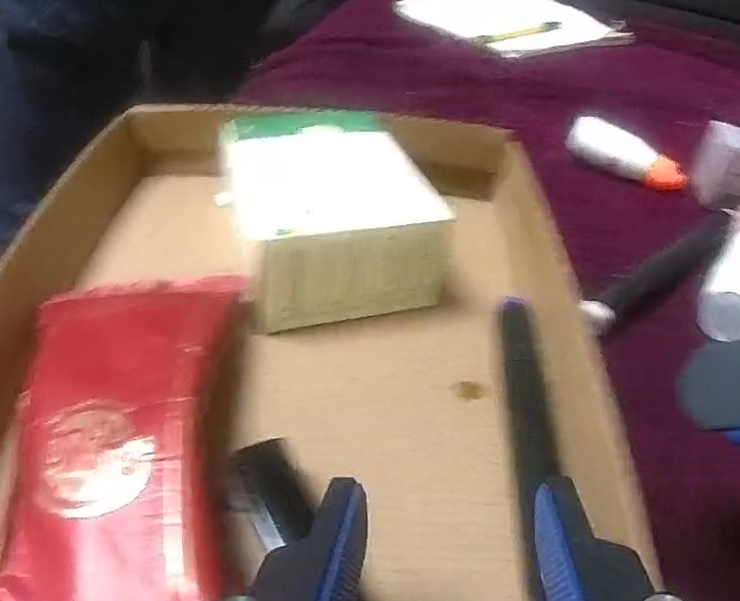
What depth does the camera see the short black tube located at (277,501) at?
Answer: Roughly 156 mm from the viewpoint.
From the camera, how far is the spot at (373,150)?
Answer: The depth is 251 mm.
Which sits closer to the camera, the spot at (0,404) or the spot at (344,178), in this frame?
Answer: Should be the spot at (0,404).
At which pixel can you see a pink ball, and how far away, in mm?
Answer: I don't see the pink ball anywhere in the frame.
